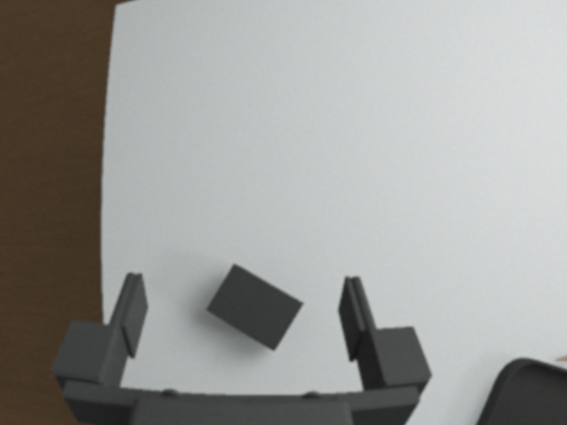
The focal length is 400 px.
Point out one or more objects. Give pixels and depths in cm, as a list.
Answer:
- block (254, 306): 33.6 cm

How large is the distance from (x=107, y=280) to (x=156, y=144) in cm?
15.7

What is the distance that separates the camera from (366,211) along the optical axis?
386 mm

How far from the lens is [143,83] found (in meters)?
0.44

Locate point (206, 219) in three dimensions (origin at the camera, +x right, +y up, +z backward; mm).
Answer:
(-77, -7, -397)

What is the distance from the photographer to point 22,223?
1240 millimetres

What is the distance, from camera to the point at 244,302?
33.7 centimetres

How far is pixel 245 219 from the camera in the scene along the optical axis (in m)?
0.39

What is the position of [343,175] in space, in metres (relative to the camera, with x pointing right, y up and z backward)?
(0.059, 0.036, -0.396)

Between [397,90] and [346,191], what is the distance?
12.7cm

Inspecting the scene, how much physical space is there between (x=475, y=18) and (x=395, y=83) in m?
0.16

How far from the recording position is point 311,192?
1.294 ft

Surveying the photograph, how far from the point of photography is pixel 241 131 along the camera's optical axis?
41.3 centimetres

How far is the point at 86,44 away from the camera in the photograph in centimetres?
137.8

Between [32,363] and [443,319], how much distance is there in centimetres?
134.0
